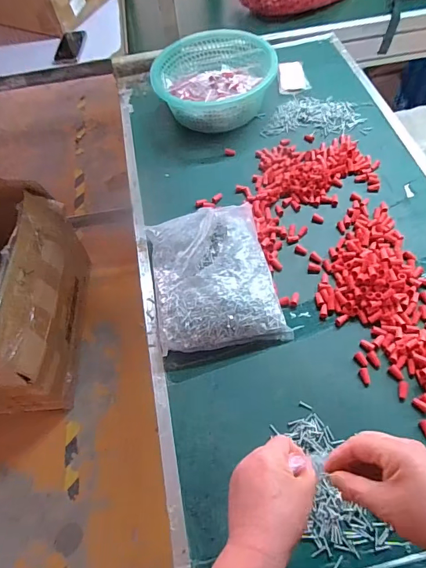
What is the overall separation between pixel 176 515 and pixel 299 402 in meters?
0.227

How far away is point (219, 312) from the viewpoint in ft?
1.990

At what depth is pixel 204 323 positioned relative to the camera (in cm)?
60.6

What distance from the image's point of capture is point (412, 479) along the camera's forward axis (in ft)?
1.045

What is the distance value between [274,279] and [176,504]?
0.377m

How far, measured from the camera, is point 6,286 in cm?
106.6

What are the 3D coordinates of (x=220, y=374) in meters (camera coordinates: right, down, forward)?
(0.011, 0.141, 0.610)

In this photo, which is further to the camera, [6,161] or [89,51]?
[6,161]

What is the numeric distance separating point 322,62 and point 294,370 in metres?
0.805

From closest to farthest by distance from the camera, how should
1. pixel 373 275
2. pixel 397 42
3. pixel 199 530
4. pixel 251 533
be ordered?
pixel 251 533 → pixel 199 530 → pixel 373 275 → pixel 397 42

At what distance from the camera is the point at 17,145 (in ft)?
7.012

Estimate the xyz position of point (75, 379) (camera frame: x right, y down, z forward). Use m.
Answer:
(-0.479, 0.333, 1.370)

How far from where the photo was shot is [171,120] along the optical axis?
3.098 ft

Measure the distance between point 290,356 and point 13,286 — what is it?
0.825m

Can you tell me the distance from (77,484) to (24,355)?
46.1 cm

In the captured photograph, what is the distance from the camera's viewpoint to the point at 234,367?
24.13 inches

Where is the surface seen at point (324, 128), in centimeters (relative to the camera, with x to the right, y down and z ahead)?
(24.9, -34.7, 87.5)

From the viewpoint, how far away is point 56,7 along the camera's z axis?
3.702 feet

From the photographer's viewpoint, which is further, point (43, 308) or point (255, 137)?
point (43, 308)

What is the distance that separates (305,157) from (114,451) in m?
1.025

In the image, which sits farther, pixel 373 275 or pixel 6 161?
pixel 6 161

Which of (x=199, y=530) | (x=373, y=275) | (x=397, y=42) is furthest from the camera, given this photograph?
(x=397, y=42)

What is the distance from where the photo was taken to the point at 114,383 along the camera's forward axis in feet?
4.734
